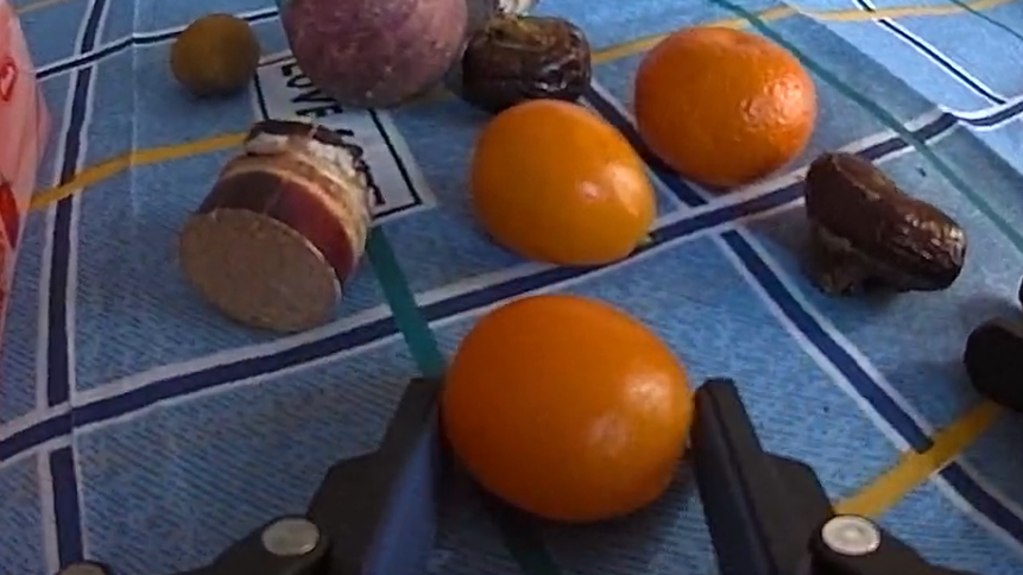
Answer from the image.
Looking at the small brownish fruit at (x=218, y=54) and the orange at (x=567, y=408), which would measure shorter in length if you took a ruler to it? The small brownish fruit.
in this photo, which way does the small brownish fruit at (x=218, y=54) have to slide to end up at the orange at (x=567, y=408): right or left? Right.
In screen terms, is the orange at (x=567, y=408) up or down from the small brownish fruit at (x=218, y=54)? Down.
